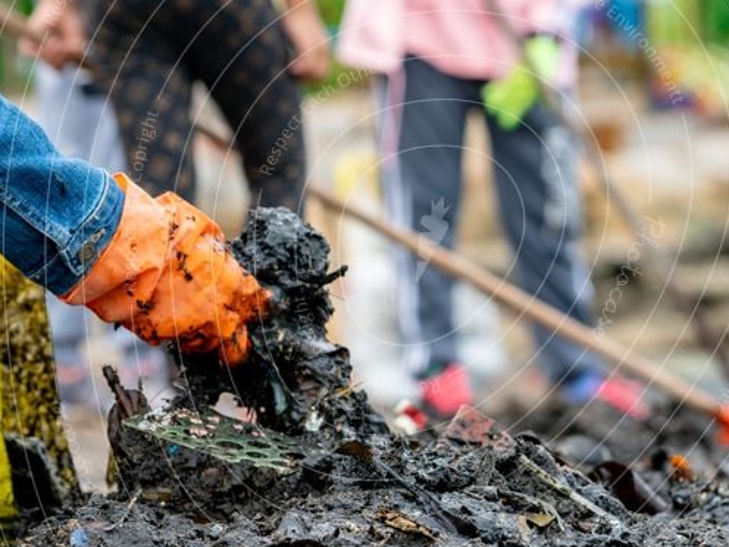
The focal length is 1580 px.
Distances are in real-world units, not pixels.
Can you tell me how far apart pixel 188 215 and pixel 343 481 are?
461mm

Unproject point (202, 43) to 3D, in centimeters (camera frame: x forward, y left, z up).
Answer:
(336, 34, 49)

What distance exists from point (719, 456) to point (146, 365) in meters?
1.57

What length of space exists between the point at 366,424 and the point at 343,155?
21.1 ft

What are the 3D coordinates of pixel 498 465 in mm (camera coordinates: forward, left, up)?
(2488, -212, -303)

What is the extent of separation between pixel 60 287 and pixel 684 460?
126 centimetres

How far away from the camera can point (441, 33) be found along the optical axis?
4.48m

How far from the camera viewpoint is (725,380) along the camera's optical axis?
5.90 m

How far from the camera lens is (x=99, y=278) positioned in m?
2.30

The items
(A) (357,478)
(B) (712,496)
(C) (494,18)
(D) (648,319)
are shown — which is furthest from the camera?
(D) (648,319)

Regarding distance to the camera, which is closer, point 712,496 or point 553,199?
point 712,496

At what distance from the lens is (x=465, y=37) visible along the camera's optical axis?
14.7ft

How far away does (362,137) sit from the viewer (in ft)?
30.5

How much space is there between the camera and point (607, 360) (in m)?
4.61

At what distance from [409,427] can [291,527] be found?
28.2 inches

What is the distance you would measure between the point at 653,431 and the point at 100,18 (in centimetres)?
190

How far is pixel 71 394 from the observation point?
474 cm

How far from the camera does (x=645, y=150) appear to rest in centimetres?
891

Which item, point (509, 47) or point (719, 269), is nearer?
point (509, 47)

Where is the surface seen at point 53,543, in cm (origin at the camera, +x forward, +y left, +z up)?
(232, 45, -39)

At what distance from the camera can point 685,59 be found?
40.5 feet

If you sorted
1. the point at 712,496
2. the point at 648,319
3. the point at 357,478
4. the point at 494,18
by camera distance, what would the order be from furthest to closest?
the point at 648,319 → the point at 494,18 → the point at 712,496 → the point at 357,478

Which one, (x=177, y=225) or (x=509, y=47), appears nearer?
(x=177, y=225)
